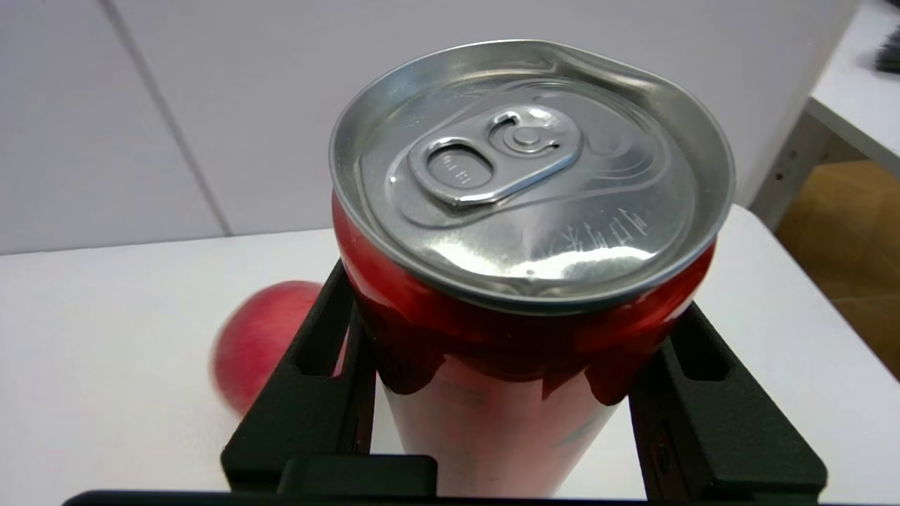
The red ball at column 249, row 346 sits 0.208 m from the camera.
